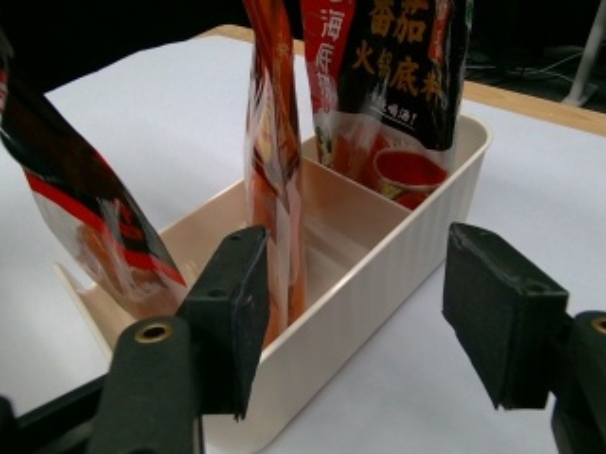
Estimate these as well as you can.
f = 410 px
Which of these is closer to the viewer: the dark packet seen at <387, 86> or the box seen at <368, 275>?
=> Looks like the box.
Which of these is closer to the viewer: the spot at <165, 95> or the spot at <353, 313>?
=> Looks like the spot at <353, 313>.
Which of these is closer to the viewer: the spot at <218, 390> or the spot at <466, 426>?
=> Looks like the spot at <218, 390>.
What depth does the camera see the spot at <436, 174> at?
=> Approximately 218mm.
